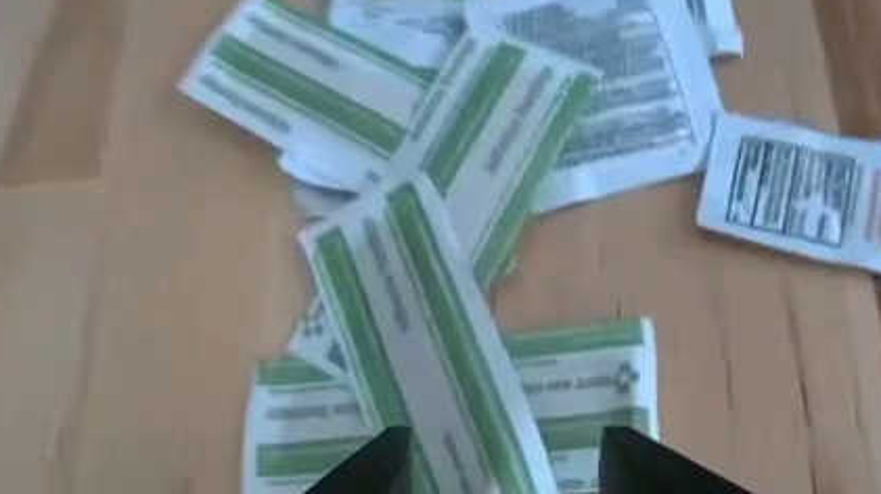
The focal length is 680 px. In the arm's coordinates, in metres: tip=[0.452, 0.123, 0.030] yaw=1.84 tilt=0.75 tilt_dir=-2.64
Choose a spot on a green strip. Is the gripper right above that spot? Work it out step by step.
Green strip: pixel (497, 438)
Where the gripper would land: (532, 478)
Gap right in the image: about -0.007 m
Gap up in the image: about 0.008 m
Image right, in the arm's axes = (cos(yaw), sin(yaw)) = (cos(1.84), sin(1.84)) = (-0.266, 0.964)
Image up, in the arm's axes = (-sin(yaw), cos(yaw)) = (-0.964, -0.266)
Move = gap right * image right + gap up * image up = -0.007 * (-0.266, 0.964) + 0.008 * (-0.964, -0.266) = (-0.006, -0.009) m
New position = tip + move = (0.452, 0.123) + (-0.006, -0.009) = (0.446, 0.114) m
Distance to move = sqrt((-0.006)^2 + (-0.009)^2) = 0.011 m
Lined up (within 0.02 m)? 0.011 < 0.02, so yes
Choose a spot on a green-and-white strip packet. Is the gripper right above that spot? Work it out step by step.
Green-and-white strip packet: pixel (423, 348)
Where the gripper would land: (532, 478)
Gap right in the image: about -0.022 m
Gap up in the image: about 0.028 m
Image right, in the arm's axes = (cos(yaw), sin(yaw)) = (cos(1.84), sin(1.84)) = (-0.266, 0.964)
Image up, in the arm's axes = (-sin(yaw), cos(yaw)) = (-0.964, -0.266)
Move = gap right * image right + gap up * image up = -0.022 * (-0.266, 0.964) + 0.028 * (-0.964, -0.266) = (-0.021, -0.029) m
New position = tip + move = (0.452, 0.123) + (-0.021, -0.029) = (0.431, 0.094) m
Distance to move = sqrt((-0.021)^2 + (-0.029)^2) = 0.036 m
Lined up (within 0.02 m)? 0.036 >= 0.02, so no
